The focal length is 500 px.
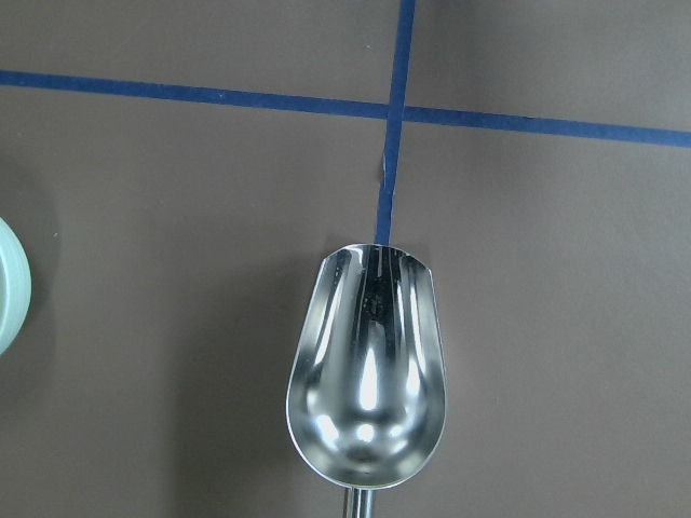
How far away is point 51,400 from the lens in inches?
13.70

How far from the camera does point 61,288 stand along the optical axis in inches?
13.62

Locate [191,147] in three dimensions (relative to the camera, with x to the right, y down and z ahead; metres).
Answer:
(-0.105, -0.075, 0.339)

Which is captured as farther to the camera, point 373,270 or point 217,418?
point 217,418

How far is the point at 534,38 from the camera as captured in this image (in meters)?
0.328

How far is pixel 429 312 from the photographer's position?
1.053ft

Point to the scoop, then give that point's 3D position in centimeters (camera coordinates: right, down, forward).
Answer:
(367, 378), at (1.3, 7.5, 31.1)

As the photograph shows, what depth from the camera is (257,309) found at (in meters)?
0.341

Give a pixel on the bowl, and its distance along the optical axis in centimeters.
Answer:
[11, 286], 32.4 centimeters

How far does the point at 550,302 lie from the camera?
33.3 centimetres

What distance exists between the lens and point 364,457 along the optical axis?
307 mm

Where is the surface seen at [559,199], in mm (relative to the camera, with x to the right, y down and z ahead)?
(141, -39, 331)

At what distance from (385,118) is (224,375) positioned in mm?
206

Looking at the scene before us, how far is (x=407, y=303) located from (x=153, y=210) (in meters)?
0.183

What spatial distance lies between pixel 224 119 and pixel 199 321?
13.8cm

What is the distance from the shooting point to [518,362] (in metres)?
0.335

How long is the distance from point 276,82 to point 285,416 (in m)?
0.226
